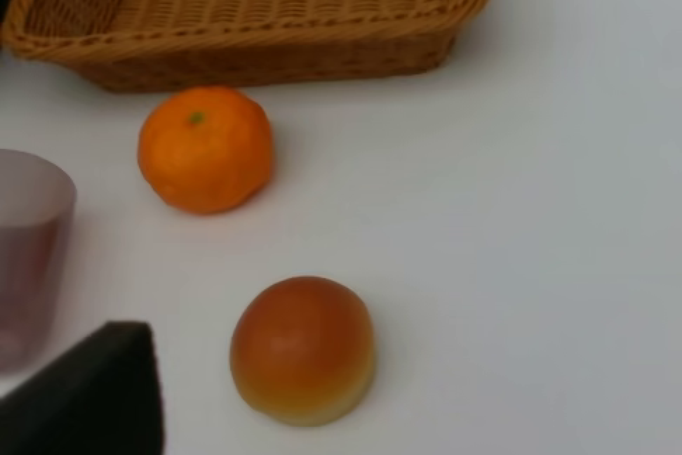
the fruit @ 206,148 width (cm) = 6.7
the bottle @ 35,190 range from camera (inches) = 17.5
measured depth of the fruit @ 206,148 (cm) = 43.7
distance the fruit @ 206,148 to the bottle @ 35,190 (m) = 0.093
